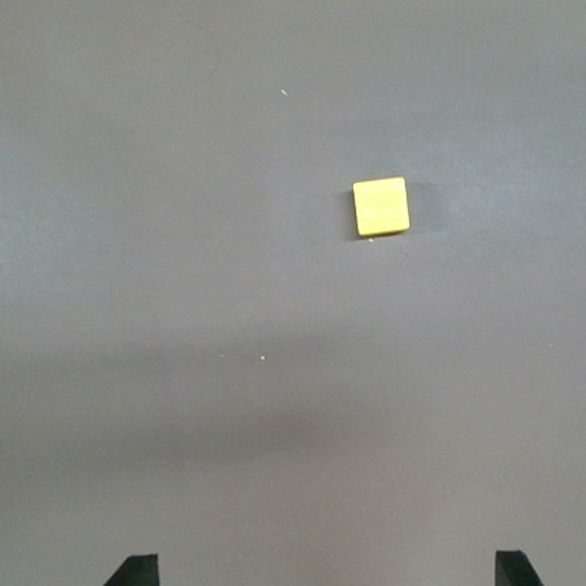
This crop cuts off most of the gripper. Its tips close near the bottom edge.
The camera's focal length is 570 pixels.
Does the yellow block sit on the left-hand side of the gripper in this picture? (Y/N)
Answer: N
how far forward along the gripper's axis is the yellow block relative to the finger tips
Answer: 40.7 cm
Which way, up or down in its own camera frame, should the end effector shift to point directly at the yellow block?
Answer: up
